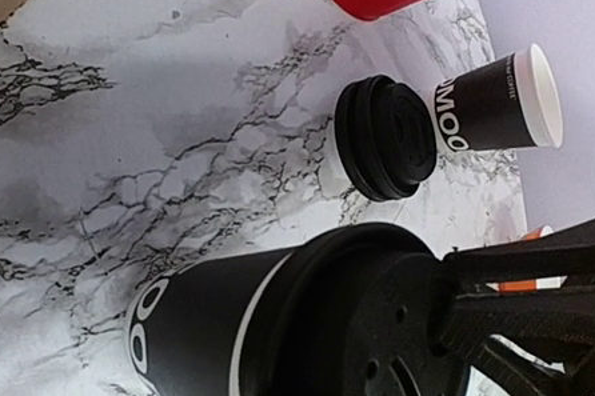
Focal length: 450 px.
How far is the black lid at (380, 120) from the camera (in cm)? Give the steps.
Actual size ≈ 8.4 cm
Edge pixels: (370, 77), (400, 197)
Apparent size = √((400 - 370)² + (197 - 77)²) = 124 px
Depth = focal length × actual size / apparent size = 450 × 8.4 / 124 = 30.5 cm
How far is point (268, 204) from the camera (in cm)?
24.6
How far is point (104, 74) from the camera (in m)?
0.193
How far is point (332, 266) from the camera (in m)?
0.111
